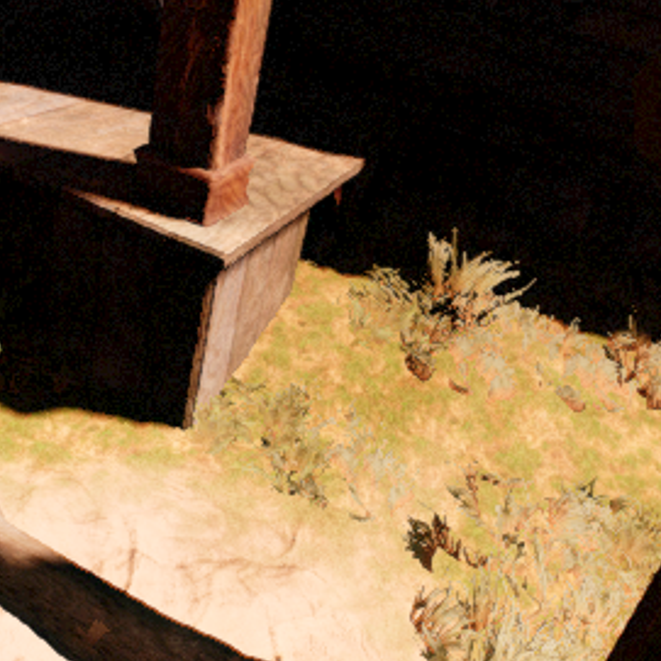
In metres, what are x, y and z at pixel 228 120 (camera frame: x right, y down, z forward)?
(-0.39, -0.79, 2.87)

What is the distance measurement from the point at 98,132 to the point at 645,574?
9.80 feet

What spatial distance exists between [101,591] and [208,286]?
1625 mm

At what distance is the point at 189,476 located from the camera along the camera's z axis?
10.6 feet

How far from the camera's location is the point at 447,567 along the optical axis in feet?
9.48

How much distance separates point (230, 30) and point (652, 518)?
263cm

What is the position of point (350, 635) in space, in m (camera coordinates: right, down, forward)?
(0.06, 1.05, 2.76)

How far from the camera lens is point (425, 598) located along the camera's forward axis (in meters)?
2.88

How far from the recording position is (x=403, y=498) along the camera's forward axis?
11.0ft

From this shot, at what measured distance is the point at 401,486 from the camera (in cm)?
332

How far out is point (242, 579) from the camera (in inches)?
112

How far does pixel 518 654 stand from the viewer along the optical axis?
98.2 inches

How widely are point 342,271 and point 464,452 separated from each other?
4.21 ft

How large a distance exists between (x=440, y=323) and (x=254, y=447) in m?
1.29

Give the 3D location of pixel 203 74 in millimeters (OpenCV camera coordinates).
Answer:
(-464, -923, 2745)

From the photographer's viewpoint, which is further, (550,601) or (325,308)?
(325,308)

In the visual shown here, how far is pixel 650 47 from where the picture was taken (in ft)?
15.3

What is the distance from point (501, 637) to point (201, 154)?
194 centimetres

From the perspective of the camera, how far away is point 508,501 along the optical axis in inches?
129

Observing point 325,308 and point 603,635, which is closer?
point 603,635
